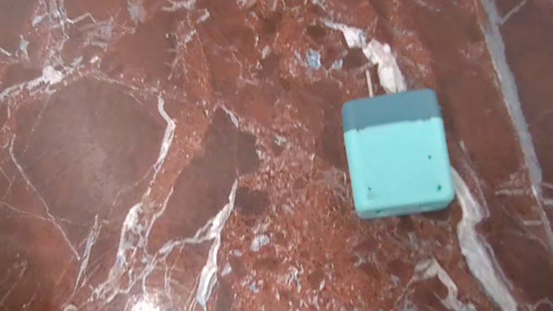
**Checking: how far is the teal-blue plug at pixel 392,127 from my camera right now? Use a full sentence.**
The teal-blue plug at pixel 392,127 has a depth from the camera of 19.8 centimetres.

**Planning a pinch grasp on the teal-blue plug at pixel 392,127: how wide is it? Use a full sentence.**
To grasp the teal-blue plug at pixel 392,127, the gripper must open about 4.0 centimetres.

